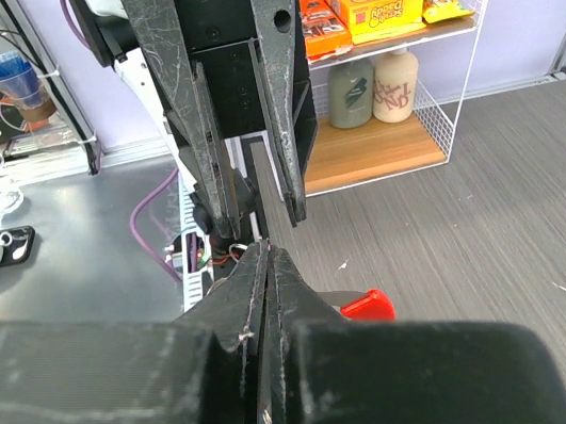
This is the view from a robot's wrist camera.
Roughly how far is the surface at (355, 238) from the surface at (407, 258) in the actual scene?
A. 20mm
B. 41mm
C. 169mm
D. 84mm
D. 84mm
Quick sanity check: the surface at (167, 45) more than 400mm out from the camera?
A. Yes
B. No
B. No
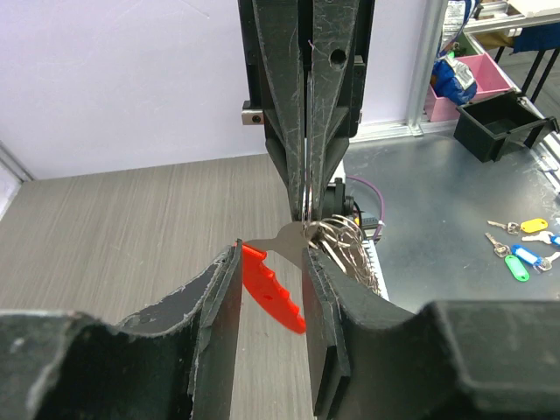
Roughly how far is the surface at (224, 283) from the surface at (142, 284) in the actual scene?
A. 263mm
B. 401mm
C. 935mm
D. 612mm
D. 612mm
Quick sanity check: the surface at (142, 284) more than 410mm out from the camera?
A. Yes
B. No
A. Yes
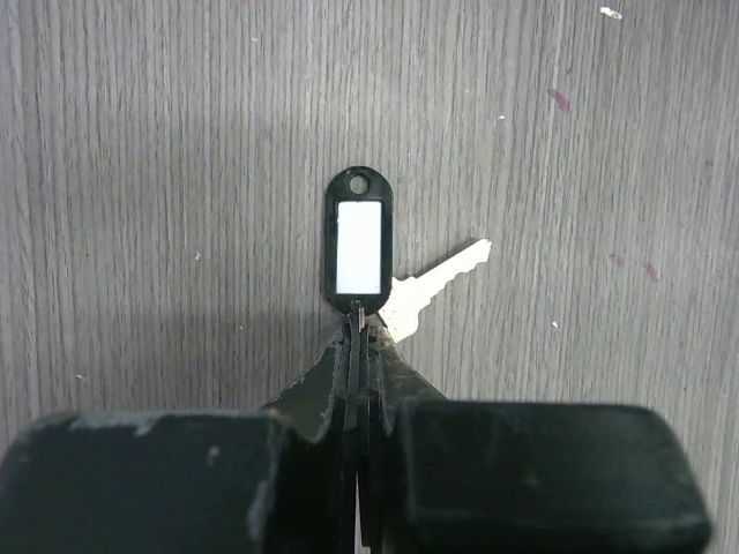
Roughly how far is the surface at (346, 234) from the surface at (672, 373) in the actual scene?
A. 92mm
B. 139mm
B. 139mm
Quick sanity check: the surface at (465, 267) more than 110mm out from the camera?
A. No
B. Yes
B. Yes
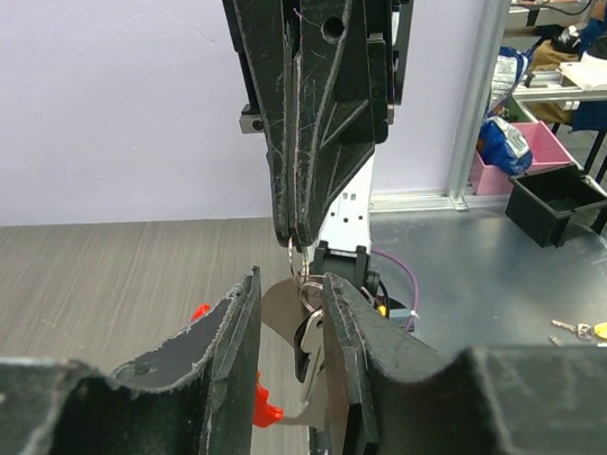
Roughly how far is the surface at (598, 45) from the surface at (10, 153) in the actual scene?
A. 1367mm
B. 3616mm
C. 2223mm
A. 1367mm
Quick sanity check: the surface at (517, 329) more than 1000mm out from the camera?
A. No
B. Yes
A. No
